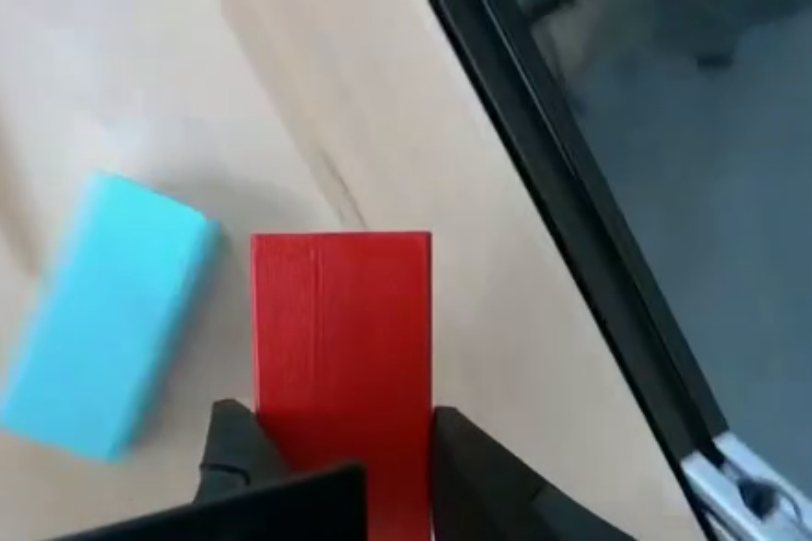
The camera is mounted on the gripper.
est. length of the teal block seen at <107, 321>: 2.4 inches
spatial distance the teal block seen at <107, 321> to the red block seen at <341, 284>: 2.6 inches
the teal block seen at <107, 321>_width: 1.1 inches
